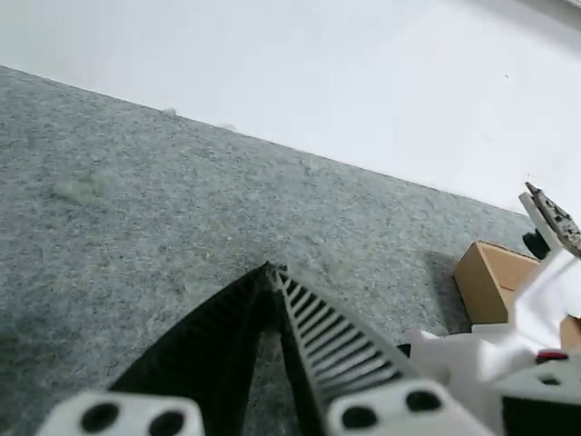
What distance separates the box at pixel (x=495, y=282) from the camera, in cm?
The z-distance from the camera to the box at pixel (x=495, y=282) is 32.3 centimetres.
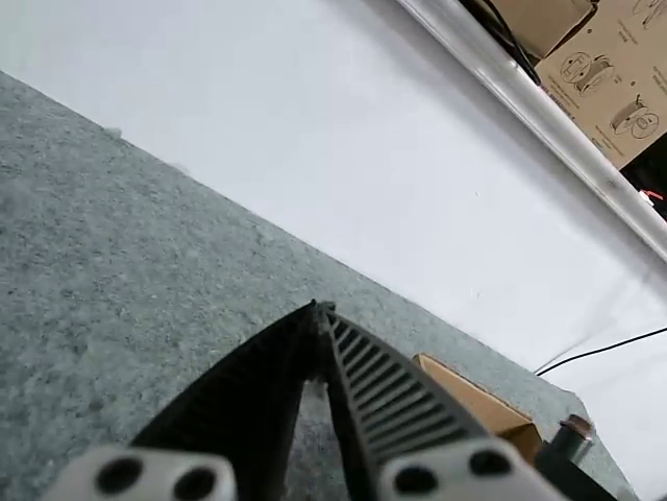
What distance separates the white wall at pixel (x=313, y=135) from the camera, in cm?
The z-distance from the camera to the white wall at pixel (x=313, y=135) is 44.9 centimetres.
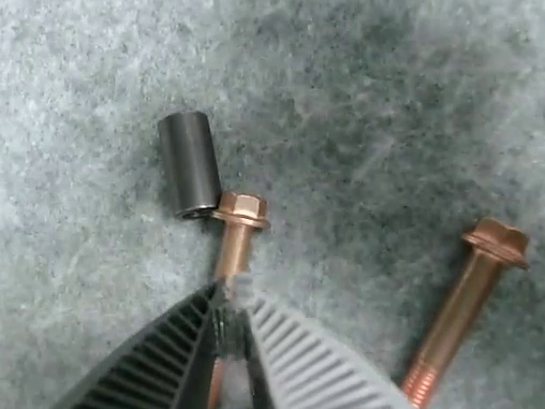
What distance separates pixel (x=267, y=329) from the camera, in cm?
The z-distance from the camera to pixel (x=267, y=329) is 10.8 centimetres.
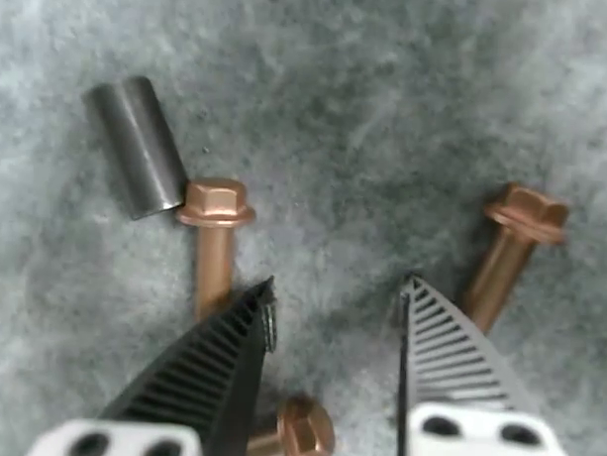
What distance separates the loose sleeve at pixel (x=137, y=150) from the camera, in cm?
The z-distance from the camera to the loose sleeve at pixel (x=137, y=150) is 10.9 centimetres.
